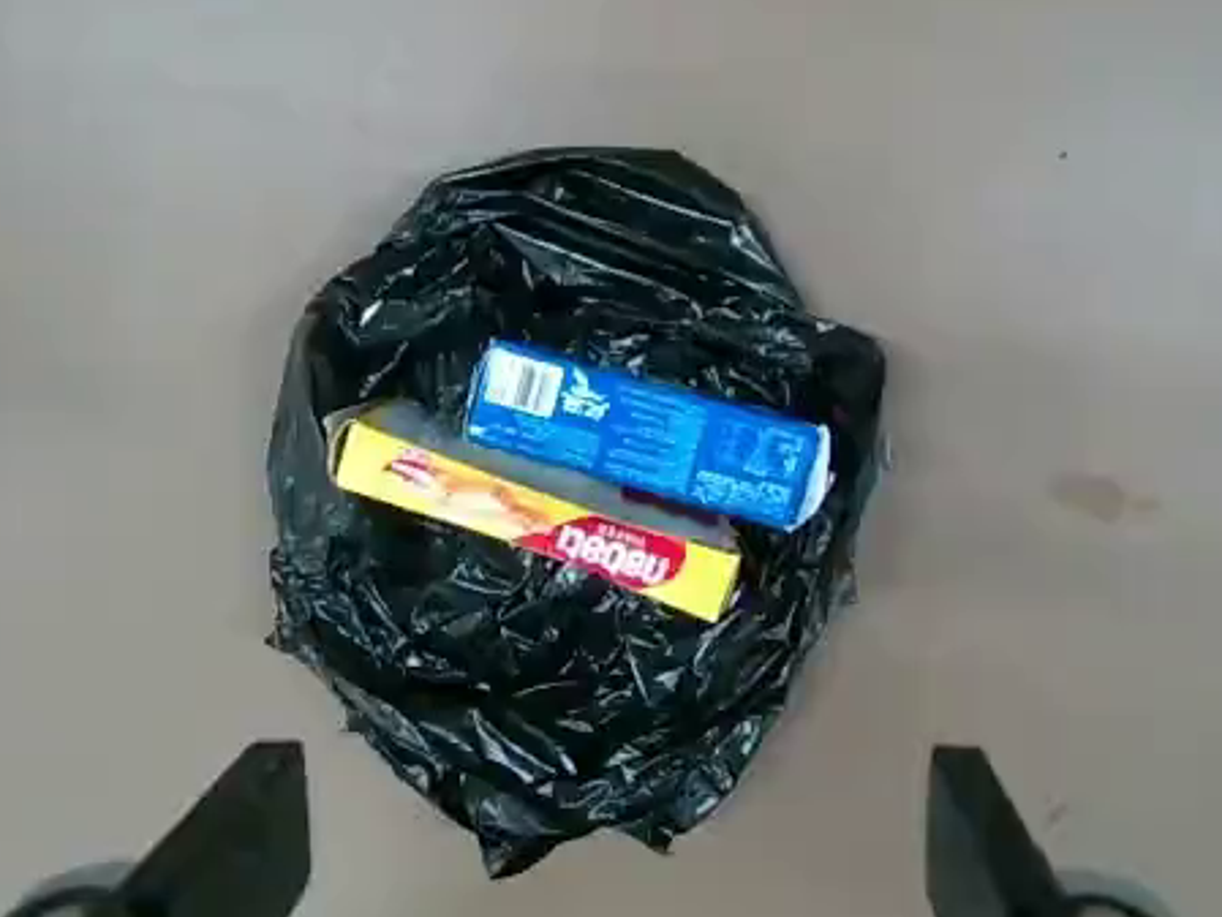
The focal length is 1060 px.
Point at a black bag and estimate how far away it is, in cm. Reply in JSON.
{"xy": [556, 706], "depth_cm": 62.1}
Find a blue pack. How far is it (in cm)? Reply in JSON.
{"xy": [744, 461], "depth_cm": 54.2}
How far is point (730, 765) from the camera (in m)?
0.58
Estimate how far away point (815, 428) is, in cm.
54.1
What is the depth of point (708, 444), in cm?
53.9
